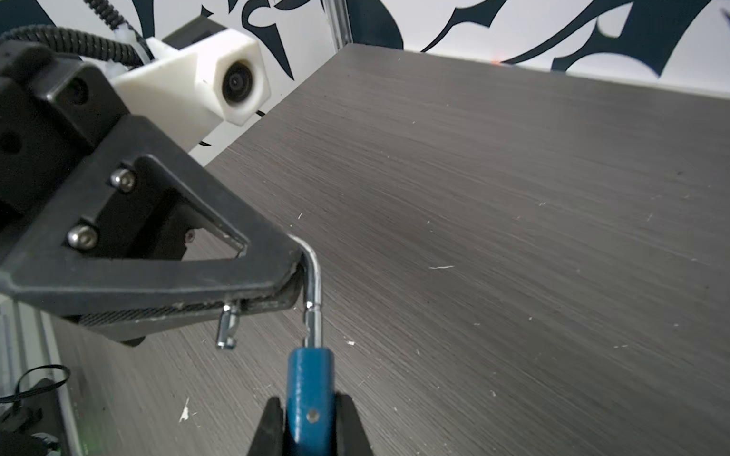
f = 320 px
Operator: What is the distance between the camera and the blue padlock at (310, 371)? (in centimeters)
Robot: 8.2 cm.
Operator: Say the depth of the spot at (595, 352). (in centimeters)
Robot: About 28.4 cm from the camera.
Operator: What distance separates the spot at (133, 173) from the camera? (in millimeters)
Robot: Roughly 95 mm from the viewpoint.
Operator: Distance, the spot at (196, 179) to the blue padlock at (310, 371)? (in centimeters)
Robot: Approximately 6.7 cm.
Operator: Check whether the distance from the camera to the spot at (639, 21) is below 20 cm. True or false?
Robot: False.
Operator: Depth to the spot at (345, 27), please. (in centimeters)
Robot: Roughly 71.1 cm.
